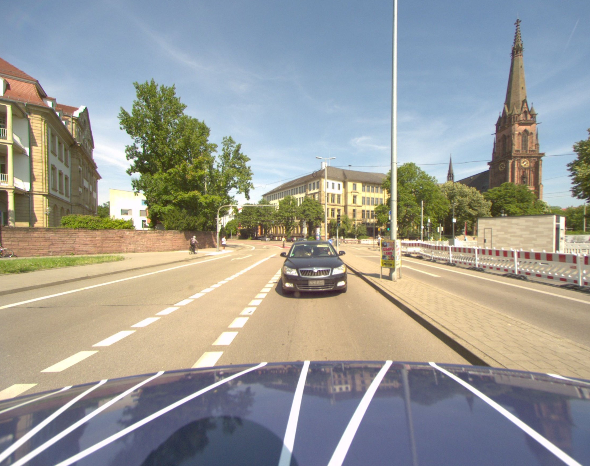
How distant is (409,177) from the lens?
195ft

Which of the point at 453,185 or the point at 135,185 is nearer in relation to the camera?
the point at 135,185

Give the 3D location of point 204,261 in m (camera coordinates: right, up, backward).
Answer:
(-6.64, -2.13, -18.24)

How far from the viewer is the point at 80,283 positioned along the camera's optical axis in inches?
396

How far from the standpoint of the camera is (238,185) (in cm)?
3321

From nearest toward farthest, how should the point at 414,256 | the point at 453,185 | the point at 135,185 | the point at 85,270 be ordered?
1. the point at 85,270
2. the point at 414,256
3. the point at 135,185
4. the point at 453,185

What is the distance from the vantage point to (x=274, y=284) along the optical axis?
8711mm

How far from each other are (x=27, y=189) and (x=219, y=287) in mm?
32682

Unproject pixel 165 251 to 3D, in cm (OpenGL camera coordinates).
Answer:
(-1378, -201, -2676)

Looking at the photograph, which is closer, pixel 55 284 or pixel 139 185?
pixel 55 284

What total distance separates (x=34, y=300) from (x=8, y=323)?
2.55 meters

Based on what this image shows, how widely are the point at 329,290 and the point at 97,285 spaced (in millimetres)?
9288

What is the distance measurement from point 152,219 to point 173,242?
32525 mm

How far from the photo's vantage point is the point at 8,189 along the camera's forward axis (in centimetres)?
2479

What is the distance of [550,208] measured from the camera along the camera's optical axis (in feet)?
240

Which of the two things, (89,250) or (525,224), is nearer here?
(525,224)

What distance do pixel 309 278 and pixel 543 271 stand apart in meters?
12.6

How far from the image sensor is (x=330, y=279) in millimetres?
6311

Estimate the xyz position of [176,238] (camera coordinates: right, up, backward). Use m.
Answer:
(-13.19, -0.62, -27.99)

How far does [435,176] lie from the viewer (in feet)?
192

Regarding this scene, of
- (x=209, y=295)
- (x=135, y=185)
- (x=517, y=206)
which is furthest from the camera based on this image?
(x=517, y=206)

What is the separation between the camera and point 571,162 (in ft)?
136

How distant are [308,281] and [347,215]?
65978 mm
